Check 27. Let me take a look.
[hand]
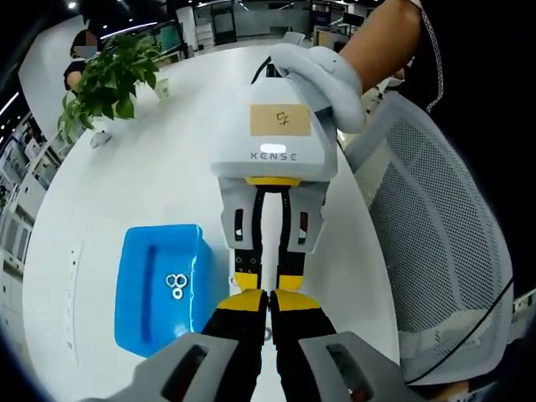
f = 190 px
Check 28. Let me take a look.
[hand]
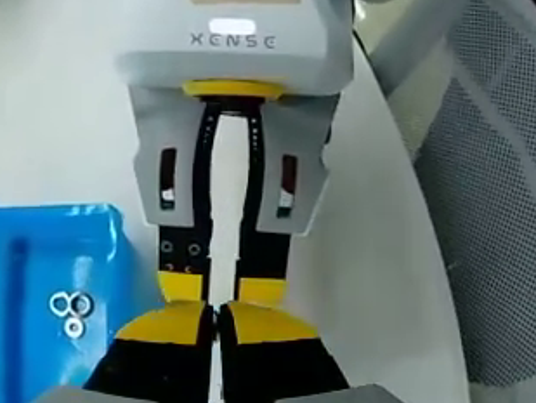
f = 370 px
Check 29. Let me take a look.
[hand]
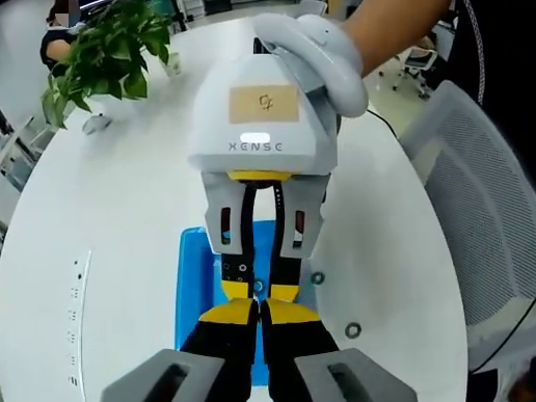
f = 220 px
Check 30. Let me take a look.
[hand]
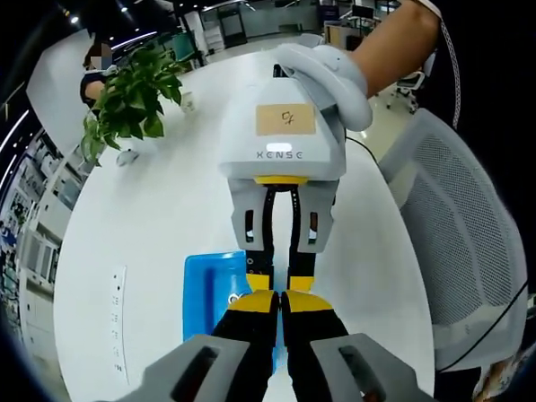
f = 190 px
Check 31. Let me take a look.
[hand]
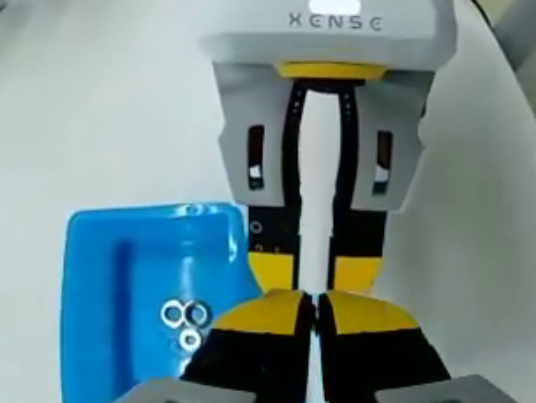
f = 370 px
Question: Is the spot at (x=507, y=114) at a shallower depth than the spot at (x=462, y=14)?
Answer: Yep

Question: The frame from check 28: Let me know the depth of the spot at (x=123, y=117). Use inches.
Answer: 12.3 in

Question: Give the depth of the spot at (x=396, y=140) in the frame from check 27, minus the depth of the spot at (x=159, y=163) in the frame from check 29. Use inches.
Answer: -5.1 in

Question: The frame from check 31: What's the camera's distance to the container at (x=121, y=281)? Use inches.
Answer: 10.2 in

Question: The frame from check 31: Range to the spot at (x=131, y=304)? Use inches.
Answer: 9.9 in

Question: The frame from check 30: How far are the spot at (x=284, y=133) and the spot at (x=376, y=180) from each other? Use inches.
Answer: 12.7 in

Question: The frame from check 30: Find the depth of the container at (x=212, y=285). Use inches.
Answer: 10.7 in

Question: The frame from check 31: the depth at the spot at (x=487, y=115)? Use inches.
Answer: 10.1 in

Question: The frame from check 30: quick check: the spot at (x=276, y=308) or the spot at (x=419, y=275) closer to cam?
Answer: The spot at (x=276, y=308)

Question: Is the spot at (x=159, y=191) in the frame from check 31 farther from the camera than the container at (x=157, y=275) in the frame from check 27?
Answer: Yep

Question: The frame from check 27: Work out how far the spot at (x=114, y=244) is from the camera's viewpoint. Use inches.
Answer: 9.8 in

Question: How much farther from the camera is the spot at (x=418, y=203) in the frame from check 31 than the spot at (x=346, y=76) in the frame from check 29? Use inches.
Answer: 6.9 in

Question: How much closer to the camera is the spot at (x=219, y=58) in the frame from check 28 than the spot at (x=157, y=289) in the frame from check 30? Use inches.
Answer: 8.0 in

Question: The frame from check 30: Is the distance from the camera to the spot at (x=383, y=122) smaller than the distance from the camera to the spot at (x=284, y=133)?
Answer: Nope

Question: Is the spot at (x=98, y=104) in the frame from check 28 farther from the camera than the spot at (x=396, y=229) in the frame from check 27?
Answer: Yep

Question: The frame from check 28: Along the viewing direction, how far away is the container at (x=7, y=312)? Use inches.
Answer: 8.8 in

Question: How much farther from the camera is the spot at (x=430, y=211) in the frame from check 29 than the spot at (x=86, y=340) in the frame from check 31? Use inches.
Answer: 2.1 in

